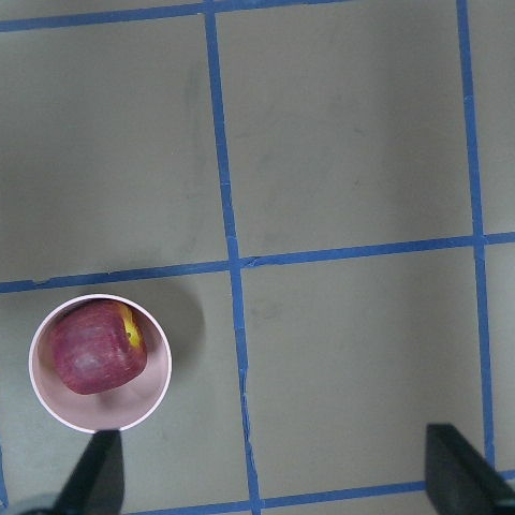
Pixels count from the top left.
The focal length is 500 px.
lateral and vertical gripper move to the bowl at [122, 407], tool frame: 11.5 centimetres left, 10.6 centimetres down
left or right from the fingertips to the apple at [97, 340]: left
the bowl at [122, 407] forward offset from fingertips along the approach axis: 28.1 centimetres
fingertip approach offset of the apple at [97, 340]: 24.4 centimetres
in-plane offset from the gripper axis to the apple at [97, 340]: 12.6 centimetres left, 3.5 centimetres down
